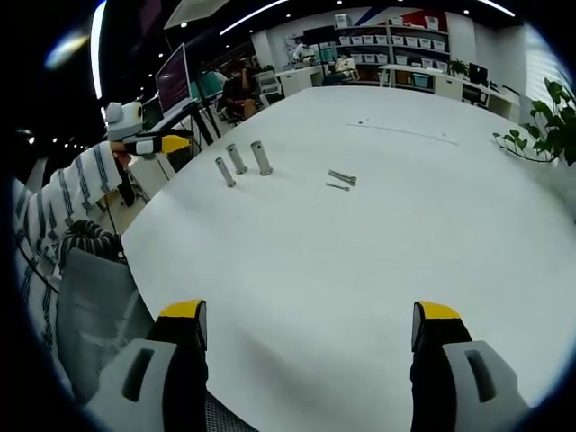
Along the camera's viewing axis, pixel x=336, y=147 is 0.367 m out.
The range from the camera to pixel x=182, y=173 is 0.496 m.
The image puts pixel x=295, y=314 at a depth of 0.174 m.
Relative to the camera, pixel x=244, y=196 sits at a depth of 0.324 m.
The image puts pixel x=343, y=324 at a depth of 0.157 m.
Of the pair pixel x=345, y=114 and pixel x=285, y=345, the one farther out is pixel x=345, y=114.
